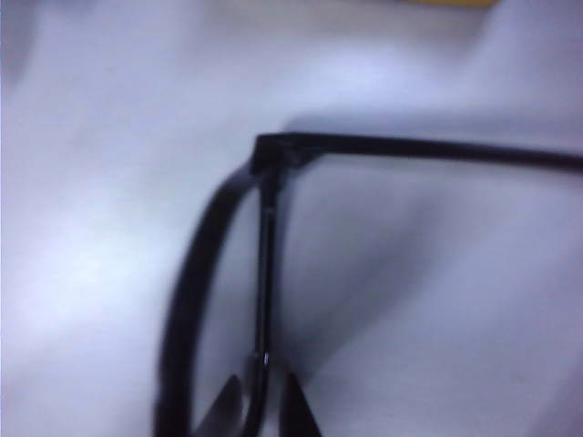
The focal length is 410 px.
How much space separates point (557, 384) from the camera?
9.4 cm

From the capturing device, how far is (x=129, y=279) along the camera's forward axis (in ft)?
0.347

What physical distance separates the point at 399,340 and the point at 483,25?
70 mm

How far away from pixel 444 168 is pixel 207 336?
68 mm

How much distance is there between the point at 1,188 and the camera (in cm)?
10.6

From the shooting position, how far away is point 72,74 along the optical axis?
95 mm

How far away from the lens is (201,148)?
0.311 ft

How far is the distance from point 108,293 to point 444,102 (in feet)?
0.305

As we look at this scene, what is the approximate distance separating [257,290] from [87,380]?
59 mm

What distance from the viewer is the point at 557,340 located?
0.092m

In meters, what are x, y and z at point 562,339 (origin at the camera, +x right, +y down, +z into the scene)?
(0.059, 0.027, 0.092)

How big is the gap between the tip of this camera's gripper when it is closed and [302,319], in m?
0.017

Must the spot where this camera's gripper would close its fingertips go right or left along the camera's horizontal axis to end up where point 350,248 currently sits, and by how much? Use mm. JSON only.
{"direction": "right", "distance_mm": 21}

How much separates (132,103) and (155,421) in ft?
0.267

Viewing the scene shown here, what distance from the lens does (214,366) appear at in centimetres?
10.3

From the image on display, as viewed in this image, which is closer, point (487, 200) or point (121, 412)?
point (487, 200)

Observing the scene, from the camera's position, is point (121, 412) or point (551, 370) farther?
point (121, 412)

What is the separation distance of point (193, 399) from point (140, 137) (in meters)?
0.067

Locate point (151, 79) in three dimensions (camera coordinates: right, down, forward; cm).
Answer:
(-3.2, -3.1, 9.3)

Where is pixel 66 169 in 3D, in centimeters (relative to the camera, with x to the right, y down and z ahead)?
(-5.6, -1.2, 10.1)

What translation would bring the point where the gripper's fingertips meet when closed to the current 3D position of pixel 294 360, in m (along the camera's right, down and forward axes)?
(0.008, -0.002, 0.005)

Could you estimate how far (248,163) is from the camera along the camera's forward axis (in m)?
0.092

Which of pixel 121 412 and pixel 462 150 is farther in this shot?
pixel 121 412

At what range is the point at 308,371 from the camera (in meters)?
0.102
